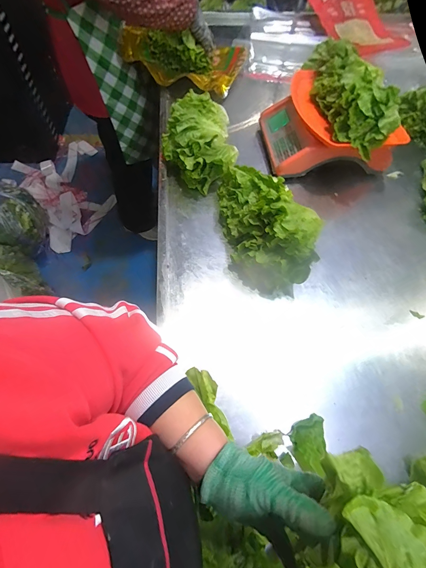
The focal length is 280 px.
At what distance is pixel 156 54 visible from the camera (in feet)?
3.068

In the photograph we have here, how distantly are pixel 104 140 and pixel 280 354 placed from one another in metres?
1.062

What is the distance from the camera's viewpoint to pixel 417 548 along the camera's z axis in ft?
0.666

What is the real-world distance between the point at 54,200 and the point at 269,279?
1682 millimetres

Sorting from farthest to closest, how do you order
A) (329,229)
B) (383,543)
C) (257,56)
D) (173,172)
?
1. (257,56)
2. (173,172)
3. (329,229)
4. (383,543)

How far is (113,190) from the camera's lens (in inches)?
70.76

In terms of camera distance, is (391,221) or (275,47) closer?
(391,221)

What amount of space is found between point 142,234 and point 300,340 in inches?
52.75

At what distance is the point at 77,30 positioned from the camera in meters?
0.782

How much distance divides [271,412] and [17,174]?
2134mm

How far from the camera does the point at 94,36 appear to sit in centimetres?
79.2

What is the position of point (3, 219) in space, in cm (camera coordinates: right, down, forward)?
(-100.0, -30.8, 132.1)

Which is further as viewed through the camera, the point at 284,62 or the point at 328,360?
the point at 284,62

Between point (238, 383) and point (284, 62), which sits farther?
point (284, 62)

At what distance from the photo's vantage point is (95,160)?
192.3 cm

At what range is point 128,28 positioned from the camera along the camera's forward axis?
81.2cm

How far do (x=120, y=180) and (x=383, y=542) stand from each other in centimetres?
190.6

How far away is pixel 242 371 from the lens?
0.530 metres

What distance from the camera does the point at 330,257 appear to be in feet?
2.082

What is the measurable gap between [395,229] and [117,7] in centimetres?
87.9

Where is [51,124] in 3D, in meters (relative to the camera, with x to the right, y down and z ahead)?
(-1.138, -1.121, 1.957)

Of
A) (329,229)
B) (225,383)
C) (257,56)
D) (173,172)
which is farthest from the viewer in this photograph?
(257,56)

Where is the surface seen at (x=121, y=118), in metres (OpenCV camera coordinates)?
(-0.322, -0.582, 0.986)
